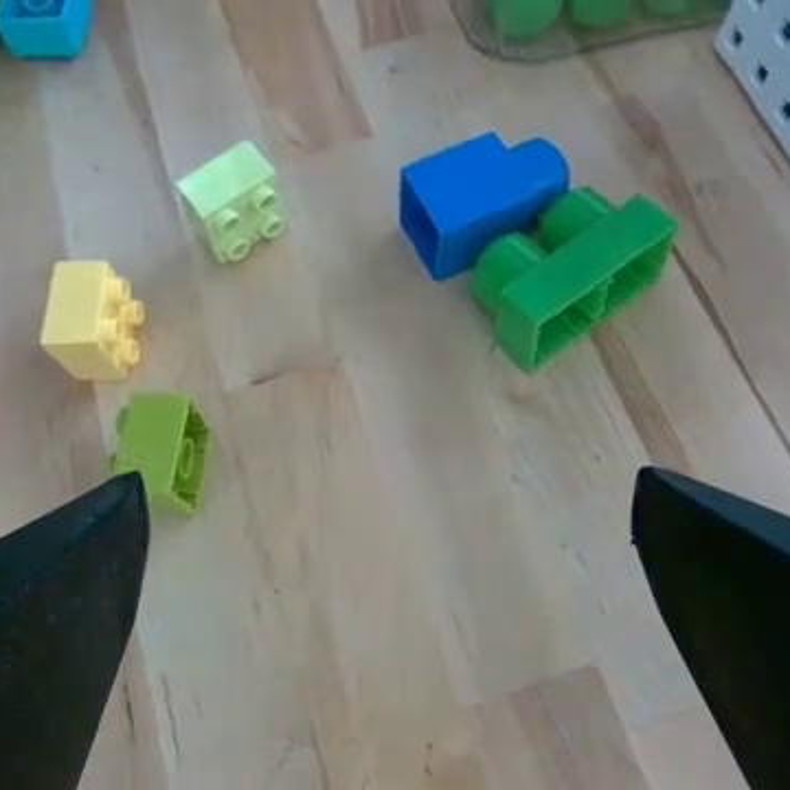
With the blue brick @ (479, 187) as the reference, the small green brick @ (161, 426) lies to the left in the picture.
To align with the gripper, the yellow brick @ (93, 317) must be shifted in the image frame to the right.
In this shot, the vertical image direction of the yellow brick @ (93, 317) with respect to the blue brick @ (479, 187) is down.
